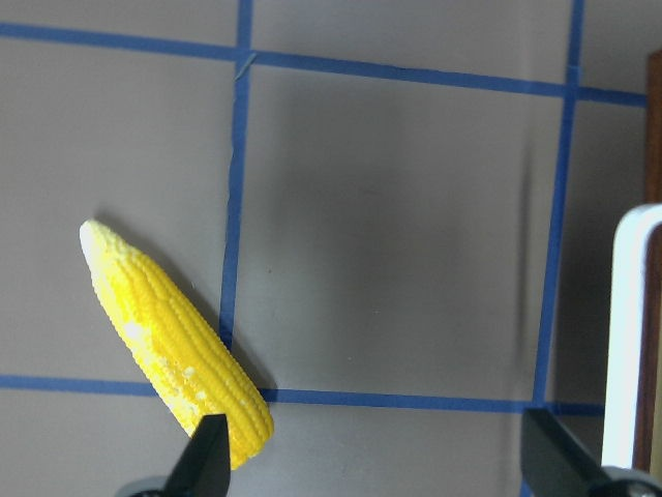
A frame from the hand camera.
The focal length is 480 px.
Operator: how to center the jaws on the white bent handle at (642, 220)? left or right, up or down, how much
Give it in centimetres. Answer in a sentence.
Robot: The offset is 12.7 cm right and 6.4 cm up.
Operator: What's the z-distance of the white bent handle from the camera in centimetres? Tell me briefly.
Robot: 21.6 cm.
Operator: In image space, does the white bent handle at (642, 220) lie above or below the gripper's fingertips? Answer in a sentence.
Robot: In the image, the white bent handle at (642, 220) is above the gripper's fingertips.
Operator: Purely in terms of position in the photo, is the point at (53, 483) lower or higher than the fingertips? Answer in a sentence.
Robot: The point at (53, 483) is lower in the photo.
